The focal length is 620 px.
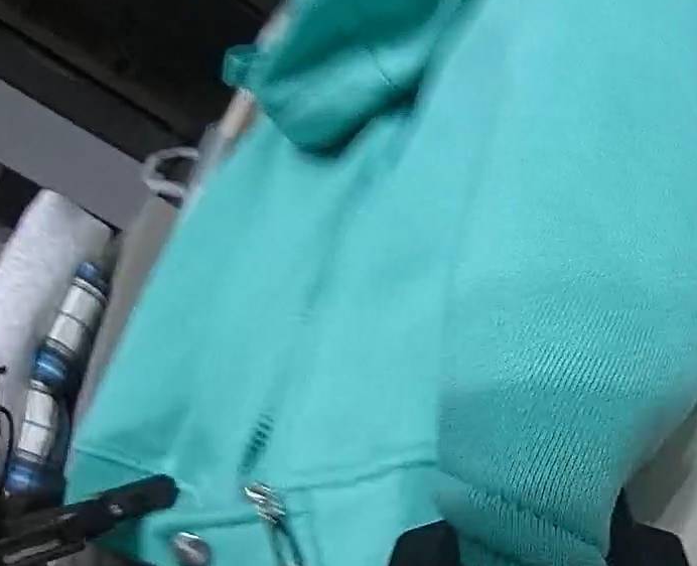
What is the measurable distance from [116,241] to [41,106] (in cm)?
255.8

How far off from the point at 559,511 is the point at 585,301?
1.59 inches

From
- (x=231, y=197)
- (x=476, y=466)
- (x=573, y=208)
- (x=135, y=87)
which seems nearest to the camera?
(x=476, y=466)

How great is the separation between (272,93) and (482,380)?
0.248m

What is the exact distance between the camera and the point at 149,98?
251.9 cm

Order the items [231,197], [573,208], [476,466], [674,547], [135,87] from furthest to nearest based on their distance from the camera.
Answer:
[135,87], [231,197], [573,208], [476,466], [674,547]

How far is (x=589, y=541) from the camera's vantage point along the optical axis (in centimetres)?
8.7

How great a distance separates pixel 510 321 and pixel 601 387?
2.1 centimetres

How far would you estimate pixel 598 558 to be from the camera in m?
0.085

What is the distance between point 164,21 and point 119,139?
2.973 feet

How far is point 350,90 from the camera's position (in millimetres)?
297

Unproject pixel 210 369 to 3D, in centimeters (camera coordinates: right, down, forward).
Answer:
(-6.9, 4.0, 29.9)

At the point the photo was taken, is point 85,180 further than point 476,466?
Yes

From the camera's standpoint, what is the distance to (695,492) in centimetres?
11.6

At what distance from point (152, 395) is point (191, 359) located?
2.8cm

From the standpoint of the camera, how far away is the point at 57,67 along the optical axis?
243.3 centimetres

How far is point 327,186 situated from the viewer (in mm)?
305

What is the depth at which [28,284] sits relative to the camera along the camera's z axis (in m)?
0.526

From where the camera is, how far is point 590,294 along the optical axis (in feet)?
0.362

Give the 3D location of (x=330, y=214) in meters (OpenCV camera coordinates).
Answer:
(-0.009, -0.031, 0.288)

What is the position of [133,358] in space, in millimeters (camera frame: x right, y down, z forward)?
(-118, 37, 319)

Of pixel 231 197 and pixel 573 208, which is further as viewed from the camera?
pixel 231 197

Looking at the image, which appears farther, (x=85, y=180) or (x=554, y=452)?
(x=85, y=180)
